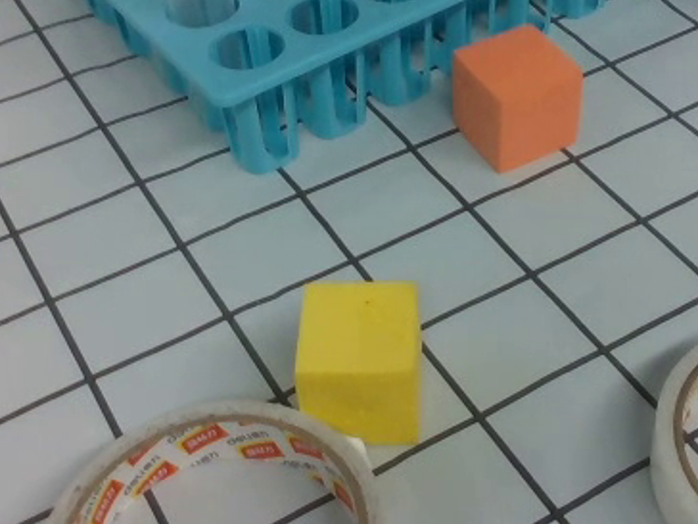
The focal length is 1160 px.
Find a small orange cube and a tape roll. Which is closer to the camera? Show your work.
Small orange cube: pixel (518, 89), depth ≈ 41.0 cm
Tape roll: pixel (254, 432), depth ≈ 33.3 cm
Comparison: 33.3 < 41.0
Closer: tape roll
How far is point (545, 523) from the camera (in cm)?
32.4
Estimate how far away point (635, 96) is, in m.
0.460
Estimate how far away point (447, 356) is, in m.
0.368
